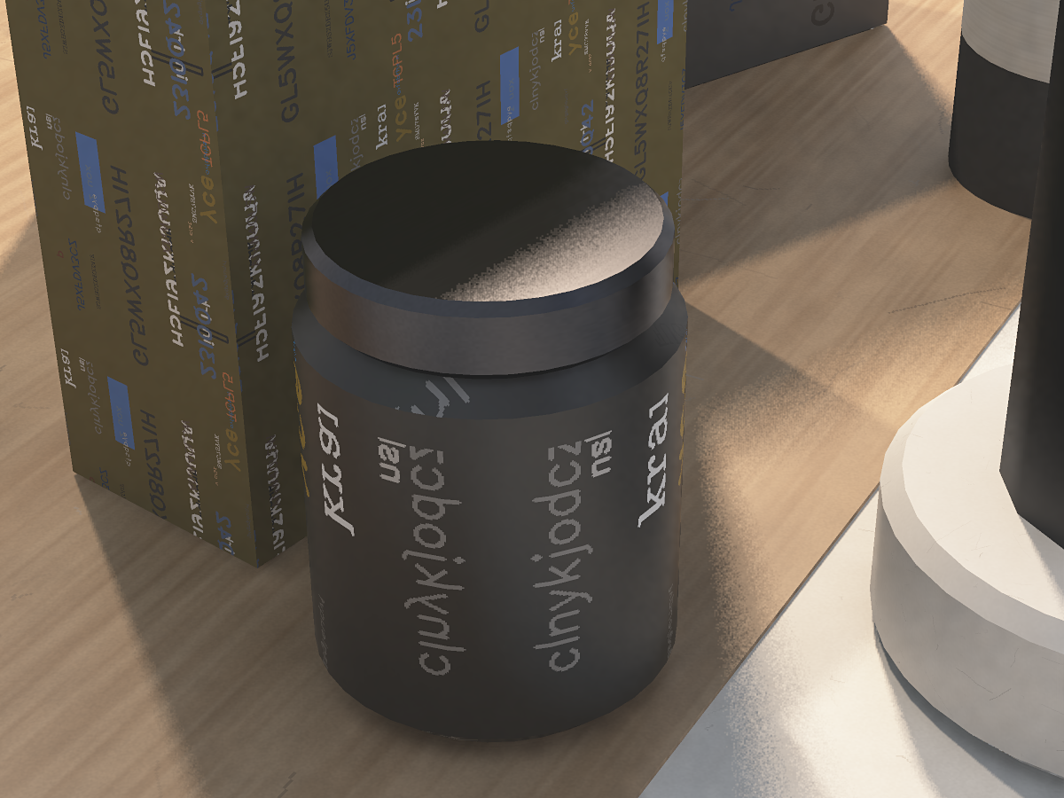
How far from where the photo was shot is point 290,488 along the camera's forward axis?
1.491ft

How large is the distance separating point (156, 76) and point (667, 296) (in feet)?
0.350

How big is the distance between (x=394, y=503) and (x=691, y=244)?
0.220m

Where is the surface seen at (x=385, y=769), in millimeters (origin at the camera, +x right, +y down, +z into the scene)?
(-27, 69, 402)

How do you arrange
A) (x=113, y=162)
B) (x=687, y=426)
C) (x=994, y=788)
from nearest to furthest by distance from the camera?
(x=994, y=788)
(x=113, y=162)
(x=687, y=426)

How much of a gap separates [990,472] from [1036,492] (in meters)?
0.020

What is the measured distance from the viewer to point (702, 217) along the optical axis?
0.591 m

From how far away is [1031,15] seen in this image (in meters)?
0.563

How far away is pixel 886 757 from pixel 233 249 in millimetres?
157

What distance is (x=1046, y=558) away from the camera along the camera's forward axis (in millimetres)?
400

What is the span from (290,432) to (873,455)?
0.135 metres

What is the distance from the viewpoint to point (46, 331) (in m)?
0.541

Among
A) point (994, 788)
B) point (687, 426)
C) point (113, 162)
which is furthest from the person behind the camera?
point (687, 426)

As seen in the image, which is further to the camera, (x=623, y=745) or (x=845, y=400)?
(x=845, y=400)

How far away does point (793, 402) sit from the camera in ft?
1.675

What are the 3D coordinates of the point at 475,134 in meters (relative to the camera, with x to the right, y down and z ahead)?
(-0.012, -0.057, 0.464)

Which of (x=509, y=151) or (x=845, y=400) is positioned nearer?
(x=509, y=151)

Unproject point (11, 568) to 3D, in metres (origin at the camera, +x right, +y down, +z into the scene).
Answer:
(-0.110, 0.036, 0.457)

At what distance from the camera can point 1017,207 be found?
1.937ft

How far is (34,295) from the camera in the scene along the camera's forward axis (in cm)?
55.7

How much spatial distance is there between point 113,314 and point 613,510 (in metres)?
0.127

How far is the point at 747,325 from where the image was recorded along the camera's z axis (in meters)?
0.541
